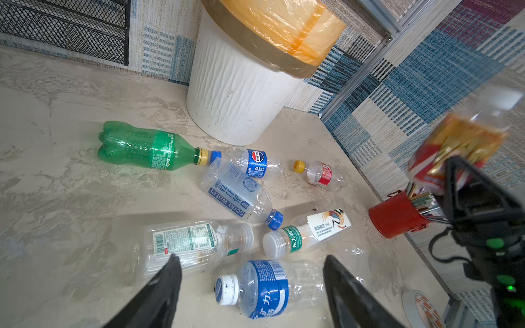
Prompt: Picture-wise, does getting the pale blue label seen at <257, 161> to the white cap seen at <227, 285> require moving it down or up?
Response: Down.

Prompt: Horizontal position check: is the pale blue label right or left of the green bottle in the image?
Response: Right.

Prompt: How do I get the white cap seen at <227, 285> to the location of the green bottle seen at <152, 148>? Answer in camera directions: left/right, up/down, forward/back. Give it in centimetres.
Response: Left: 12cm; up: 16cm; forward: 6cm.

